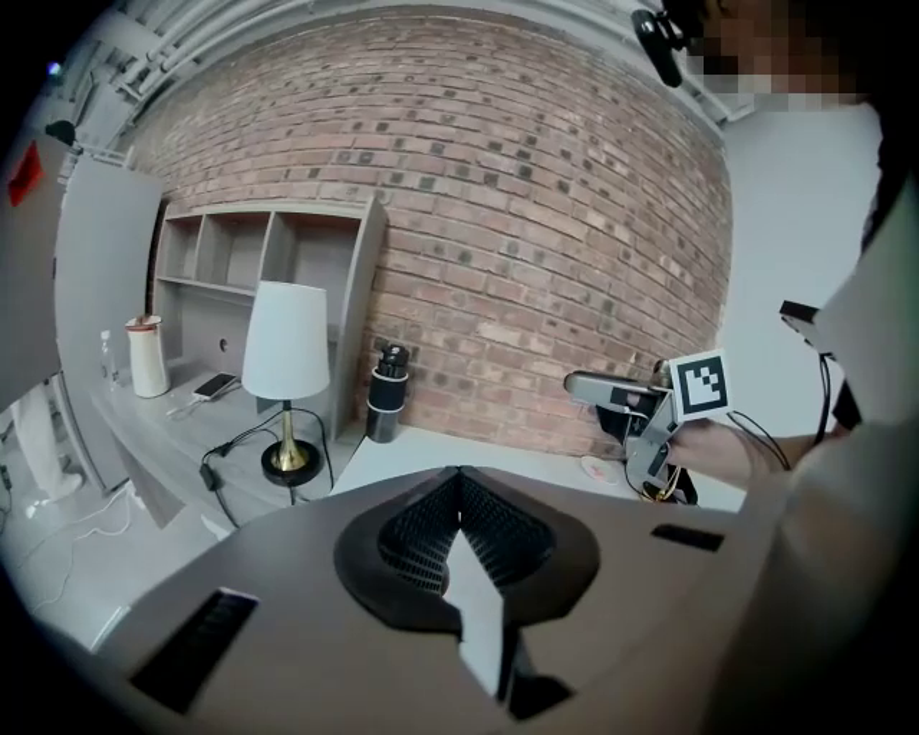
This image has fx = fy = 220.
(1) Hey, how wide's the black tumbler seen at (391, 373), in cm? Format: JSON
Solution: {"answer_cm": 8.6}
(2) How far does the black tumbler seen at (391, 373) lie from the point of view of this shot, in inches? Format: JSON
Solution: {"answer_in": 19.4}
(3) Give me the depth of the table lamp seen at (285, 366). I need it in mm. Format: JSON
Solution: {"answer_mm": 283}
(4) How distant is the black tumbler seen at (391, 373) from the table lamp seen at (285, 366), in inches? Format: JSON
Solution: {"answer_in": 9.4}
